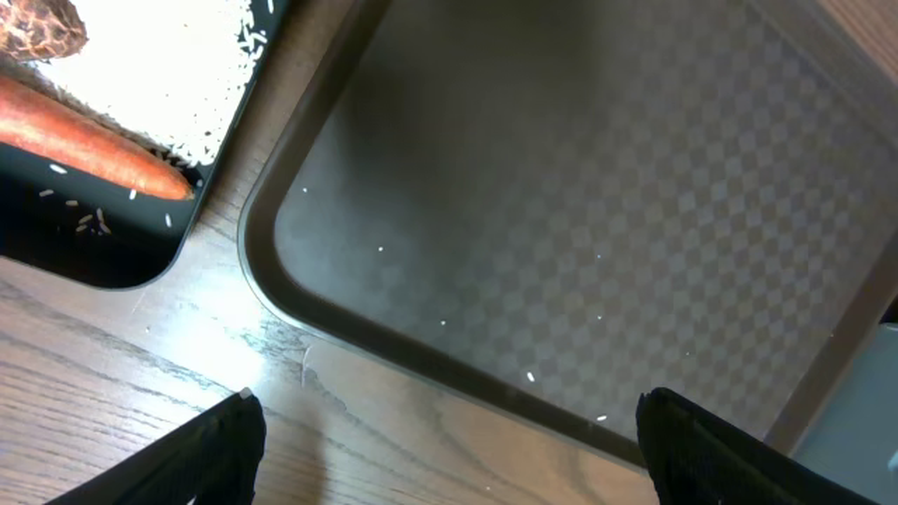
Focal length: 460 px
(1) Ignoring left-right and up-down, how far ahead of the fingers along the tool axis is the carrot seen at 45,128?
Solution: 11.3 cm
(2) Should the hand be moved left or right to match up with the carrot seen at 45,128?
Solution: left
